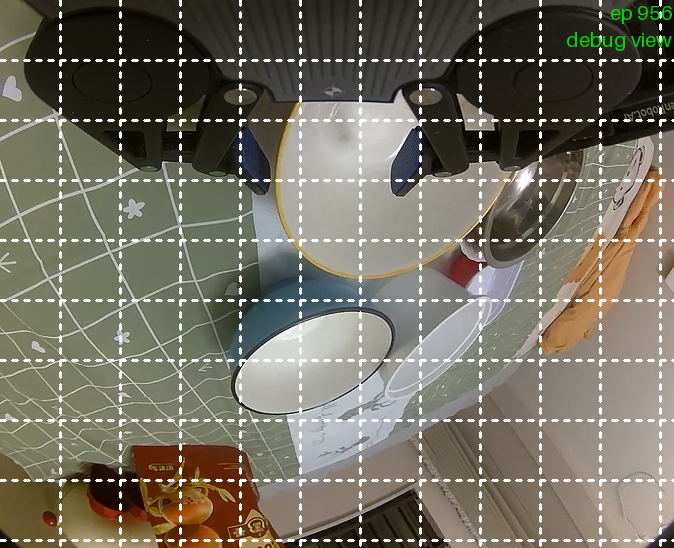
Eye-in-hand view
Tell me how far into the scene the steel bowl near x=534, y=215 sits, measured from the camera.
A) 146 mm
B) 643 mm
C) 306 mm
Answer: C) 306 mm
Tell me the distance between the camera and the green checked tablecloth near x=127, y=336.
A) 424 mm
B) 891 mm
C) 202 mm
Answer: C) 202 mm
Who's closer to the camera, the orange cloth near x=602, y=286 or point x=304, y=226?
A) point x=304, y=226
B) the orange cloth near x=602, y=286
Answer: A) point x=304, y=226
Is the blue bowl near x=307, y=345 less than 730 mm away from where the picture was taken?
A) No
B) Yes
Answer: B) Yes
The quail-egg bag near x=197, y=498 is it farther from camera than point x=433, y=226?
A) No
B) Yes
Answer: B) Yes
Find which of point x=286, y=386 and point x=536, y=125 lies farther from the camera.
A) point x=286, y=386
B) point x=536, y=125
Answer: A) point x=286, y=386
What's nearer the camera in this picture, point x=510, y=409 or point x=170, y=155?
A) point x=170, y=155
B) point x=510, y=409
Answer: A) point x=170, y=155
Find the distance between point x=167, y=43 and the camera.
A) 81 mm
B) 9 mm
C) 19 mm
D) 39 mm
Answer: D) 39 mm
